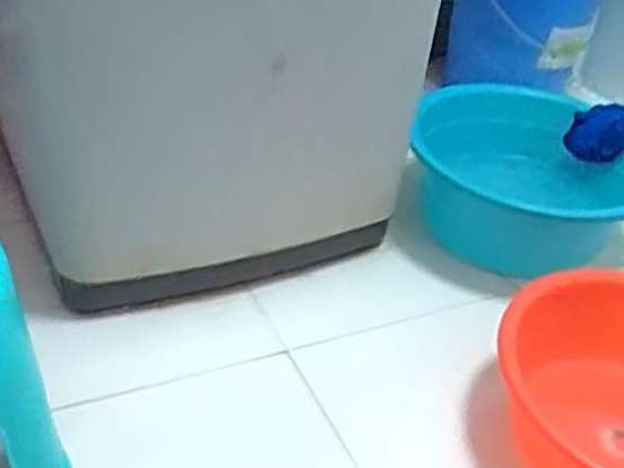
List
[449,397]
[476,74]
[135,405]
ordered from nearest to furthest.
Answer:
[135,405] < [449,397] < [476,74]

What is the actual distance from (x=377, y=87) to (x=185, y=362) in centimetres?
46.3

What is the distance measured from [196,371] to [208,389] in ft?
0.096

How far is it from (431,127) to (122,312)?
67.3 centimetres

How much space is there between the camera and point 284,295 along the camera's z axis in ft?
4.110

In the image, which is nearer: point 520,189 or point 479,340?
point 479,340

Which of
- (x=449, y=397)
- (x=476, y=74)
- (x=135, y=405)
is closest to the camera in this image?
(x=135, y=405)

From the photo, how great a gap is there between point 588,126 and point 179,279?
0.804m

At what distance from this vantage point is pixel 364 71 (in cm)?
111.9

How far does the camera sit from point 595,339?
1111mm

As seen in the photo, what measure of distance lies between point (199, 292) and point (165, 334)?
0.102 meters

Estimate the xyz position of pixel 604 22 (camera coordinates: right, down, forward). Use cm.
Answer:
(65.6, -47.6, 182.2)

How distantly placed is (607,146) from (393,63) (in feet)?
1.849

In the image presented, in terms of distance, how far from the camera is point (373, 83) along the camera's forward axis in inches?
44.65

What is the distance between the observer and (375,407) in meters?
1.130

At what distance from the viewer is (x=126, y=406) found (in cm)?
103.5

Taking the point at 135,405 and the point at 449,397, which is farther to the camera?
the point at 449,397

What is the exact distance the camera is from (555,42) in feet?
5.580

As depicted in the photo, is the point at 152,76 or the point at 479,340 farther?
the point at 479,340

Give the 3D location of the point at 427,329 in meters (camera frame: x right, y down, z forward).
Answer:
(0.176, 0.145, 1.229)

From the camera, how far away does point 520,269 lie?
137.3cm

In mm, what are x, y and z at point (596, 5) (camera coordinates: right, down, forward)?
(631, -508, 1802)

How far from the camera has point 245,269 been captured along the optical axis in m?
1.245
